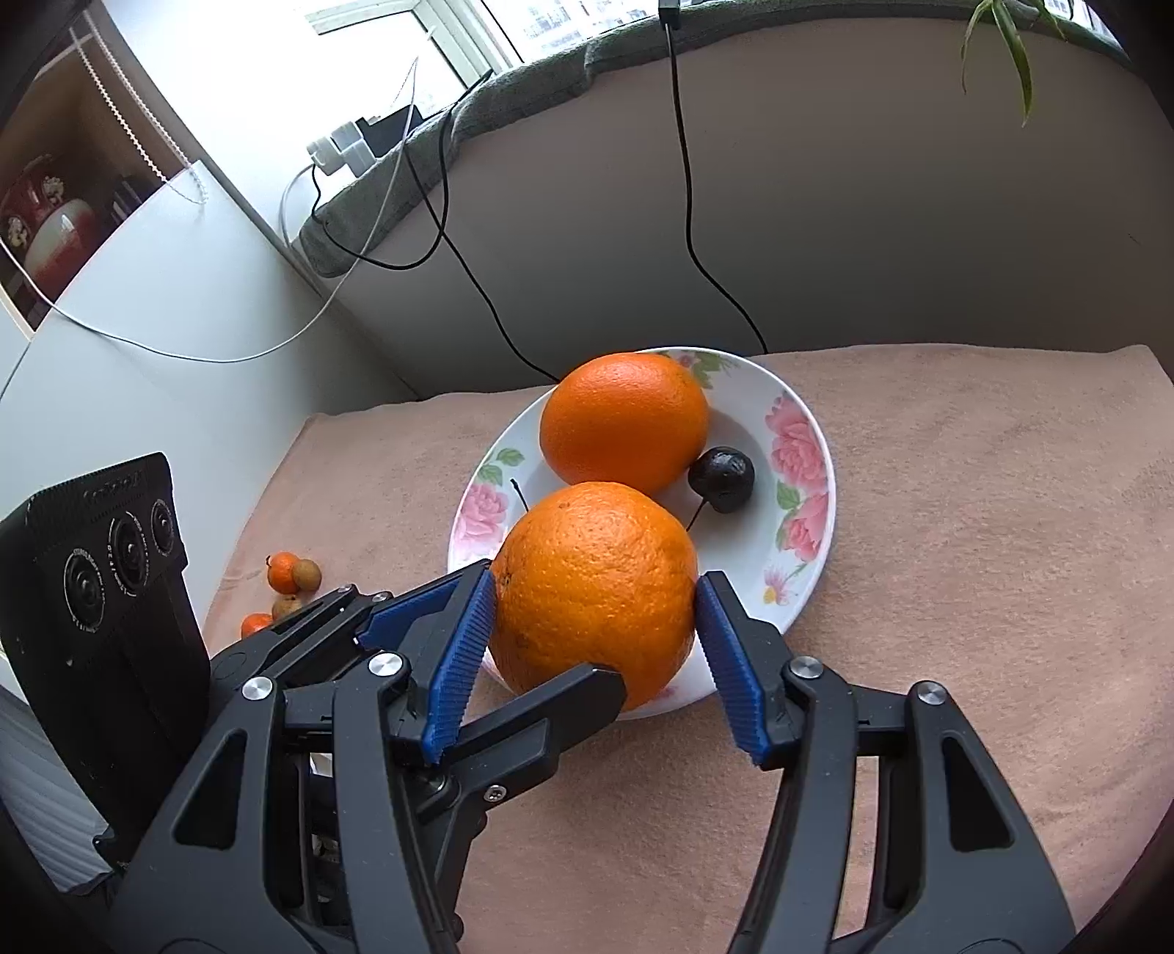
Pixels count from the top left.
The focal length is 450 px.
Q: If this photo were printed and then turned round through a half circle, which side would the white flower-printed oval plate seen at column 772, row 548 be on, right or left?
A: left
Q: Would a gripper entering from the left border of the photo reach the white flower-printed oval plate seen at column 772, row 548 sooner than one entering from the right border?
A: no
